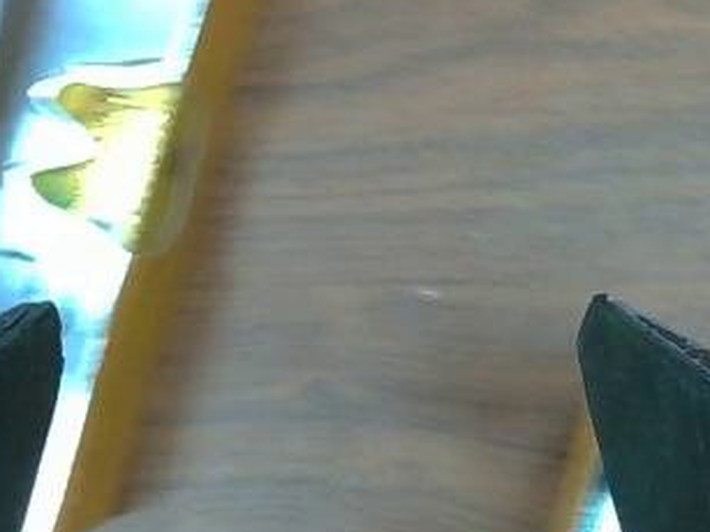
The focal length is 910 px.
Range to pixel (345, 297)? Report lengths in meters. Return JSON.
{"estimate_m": 0.271}
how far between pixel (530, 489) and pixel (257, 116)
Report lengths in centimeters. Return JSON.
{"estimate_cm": 13.5}
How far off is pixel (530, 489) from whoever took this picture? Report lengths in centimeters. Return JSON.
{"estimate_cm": 25.8}
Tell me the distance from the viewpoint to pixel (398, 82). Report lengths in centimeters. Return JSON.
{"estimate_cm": 27.1}
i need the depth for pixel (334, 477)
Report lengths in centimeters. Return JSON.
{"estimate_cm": 26.9}
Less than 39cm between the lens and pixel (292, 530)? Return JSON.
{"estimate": true}
